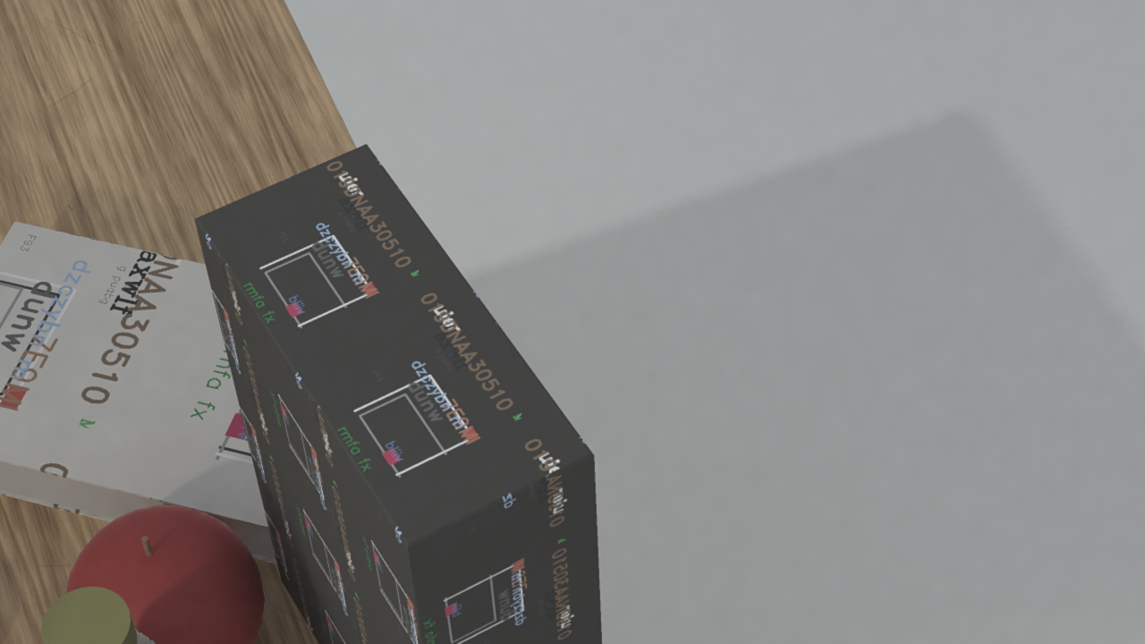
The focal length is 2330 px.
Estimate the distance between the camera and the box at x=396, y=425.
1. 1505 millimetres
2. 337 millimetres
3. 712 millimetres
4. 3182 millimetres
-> 3
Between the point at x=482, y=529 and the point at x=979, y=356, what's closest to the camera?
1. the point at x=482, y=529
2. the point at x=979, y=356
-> 1
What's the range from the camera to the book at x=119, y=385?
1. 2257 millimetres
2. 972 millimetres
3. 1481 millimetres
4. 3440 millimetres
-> 2
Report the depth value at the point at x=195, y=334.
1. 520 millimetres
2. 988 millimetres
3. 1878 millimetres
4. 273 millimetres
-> 2
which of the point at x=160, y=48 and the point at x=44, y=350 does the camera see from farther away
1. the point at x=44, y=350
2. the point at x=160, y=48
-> 2
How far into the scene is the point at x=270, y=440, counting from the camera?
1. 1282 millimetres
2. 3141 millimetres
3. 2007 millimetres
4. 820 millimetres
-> 4
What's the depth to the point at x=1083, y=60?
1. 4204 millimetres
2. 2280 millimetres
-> 2
